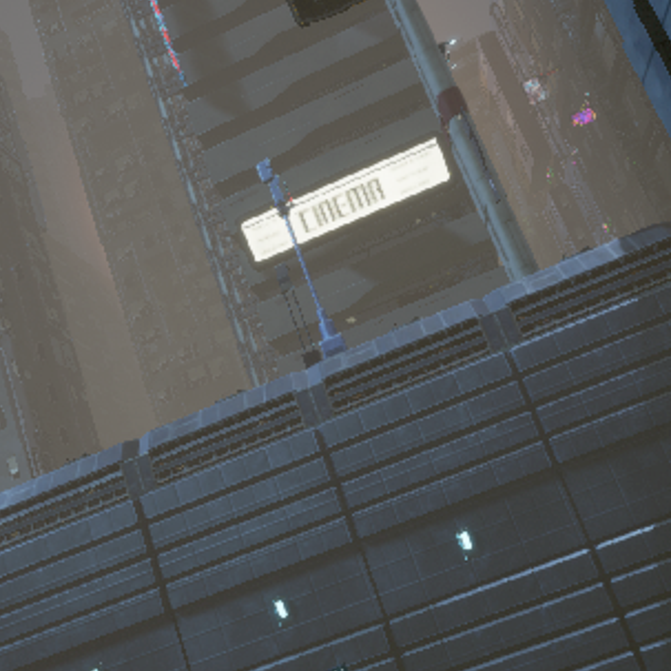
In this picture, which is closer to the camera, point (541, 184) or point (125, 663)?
point (125, 663)

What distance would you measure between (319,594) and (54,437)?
3096 centimetres

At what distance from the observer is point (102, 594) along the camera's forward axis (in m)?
20.7

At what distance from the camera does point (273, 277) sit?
1407 inches

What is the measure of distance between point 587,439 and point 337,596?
8.32 metres

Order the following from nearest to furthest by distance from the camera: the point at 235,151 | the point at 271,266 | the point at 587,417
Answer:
the point at 587,417
the point at 271,266
the point at 235,151

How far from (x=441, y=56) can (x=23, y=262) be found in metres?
33.9

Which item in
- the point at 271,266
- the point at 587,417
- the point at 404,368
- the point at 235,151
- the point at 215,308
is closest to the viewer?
the point at 587,417

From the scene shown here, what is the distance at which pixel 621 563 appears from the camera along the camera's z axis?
1804cm

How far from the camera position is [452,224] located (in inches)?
1358

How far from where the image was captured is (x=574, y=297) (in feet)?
69.4

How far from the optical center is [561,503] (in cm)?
1901

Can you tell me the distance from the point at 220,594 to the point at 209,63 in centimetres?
2967

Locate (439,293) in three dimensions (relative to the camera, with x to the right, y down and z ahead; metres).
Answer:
(4.91, -1.76, 33.60)

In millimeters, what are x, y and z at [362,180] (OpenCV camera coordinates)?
(1332, -7145, 35306)

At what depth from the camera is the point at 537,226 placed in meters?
72.6

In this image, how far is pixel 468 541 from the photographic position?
19.1 m

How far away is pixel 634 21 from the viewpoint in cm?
993

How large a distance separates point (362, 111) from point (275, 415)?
2091cm

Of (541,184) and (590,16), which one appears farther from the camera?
(541,184)

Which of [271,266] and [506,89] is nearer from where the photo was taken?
[271,266]

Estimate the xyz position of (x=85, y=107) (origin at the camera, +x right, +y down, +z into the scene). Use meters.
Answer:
(-25.12, -22.31, 76.28)

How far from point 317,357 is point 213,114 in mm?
19762
